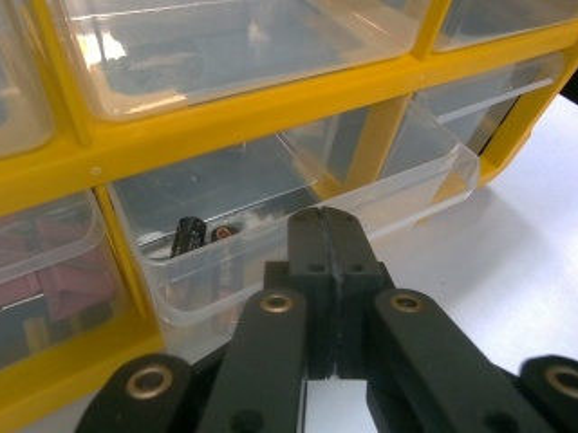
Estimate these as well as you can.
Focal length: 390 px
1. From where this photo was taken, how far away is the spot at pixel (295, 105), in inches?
4.9 in
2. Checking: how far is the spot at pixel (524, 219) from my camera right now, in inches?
10.9 in
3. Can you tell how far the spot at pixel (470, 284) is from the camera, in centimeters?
23.3 cm
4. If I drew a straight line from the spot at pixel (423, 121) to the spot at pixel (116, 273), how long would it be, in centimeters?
13.4 cm
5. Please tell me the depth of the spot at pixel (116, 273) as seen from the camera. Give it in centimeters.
14.4 cm
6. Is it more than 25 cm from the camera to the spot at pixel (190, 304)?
no
